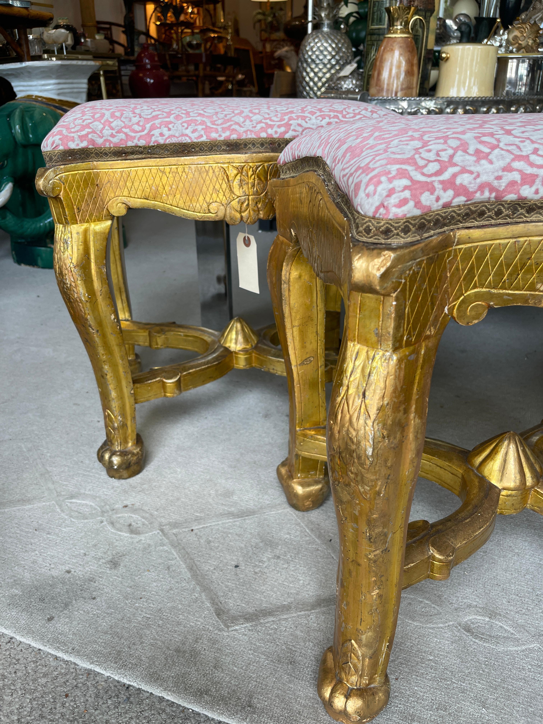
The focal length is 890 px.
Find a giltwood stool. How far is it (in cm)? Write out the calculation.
Pixel: (187, 187)
Edge pixels: (134, 474), (175, 101)
Apparent size = sqrt((175 - 134)**2 + (474 - 101)**2) = 375 px
Actual size ~ 49.1 cm
Distance from the camera = focal length * actual size / apparent size = 890 * 49.1 / 375 = 116.5 cm
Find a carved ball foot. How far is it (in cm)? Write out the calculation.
Pixel: (303, 489)
Edge pixels: (277, 474), (324, 501)
Apparent size = sqrt((324 - 277)**2 + (501 - 474)**2) = 54 px
Actual size ~ 7.4 cm
Distance from the camera = focal length * actual size / apparent size = 890 * 7.4 / 54 = 122.0 cm
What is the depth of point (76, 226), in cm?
116.2
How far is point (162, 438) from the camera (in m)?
1.424
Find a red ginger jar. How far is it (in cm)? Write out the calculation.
Pixel: (148, 76)
Edge pixels: (143, 43), (152, 97)
Apparent size = sqrt((152 - 143)**2 + (97 - 43)**2) = 55 px
Actual size ~ 29.0 cm
Distance from the camera = focal length * actual size / apparent size = 890 * 29.0 / 55 = 469.3 cm
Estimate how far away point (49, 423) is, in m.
1.464
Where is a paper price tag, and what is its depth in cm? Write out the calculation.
Pixel: (247, 262)
Edge pixels: (242, 232), (250, 291)
Apparent size = sqrt((250 - 242)**2 + (291 - 232)**2) = 60 px
Actual size ~ 8.3 cm
Distance from the camera = focal length * actual size / apparent size = 890 * 8.3 / 60 = 123.1 cm
